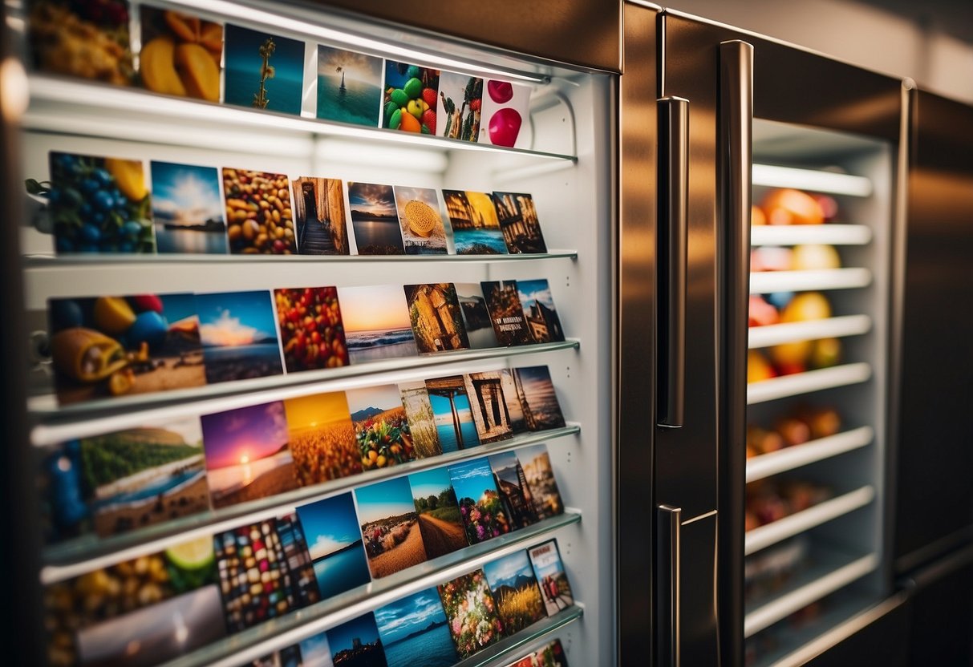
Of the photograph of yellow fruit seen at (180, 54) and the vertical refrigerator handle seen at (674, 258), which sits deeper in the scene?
vertical refrigerator handle
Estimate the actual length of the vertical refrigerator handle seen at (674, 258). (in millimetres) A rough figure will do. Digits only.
445
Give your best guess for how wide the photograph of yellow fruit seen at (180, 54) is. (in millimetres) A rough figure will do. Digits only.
102
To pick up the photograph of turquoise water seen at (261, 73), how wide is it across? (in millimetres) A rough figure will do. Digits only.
100
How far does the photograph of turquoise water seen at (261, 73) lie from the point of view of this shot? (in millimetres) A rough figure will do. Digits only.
942
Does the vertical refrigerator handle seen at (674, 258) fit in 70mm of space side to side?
yep
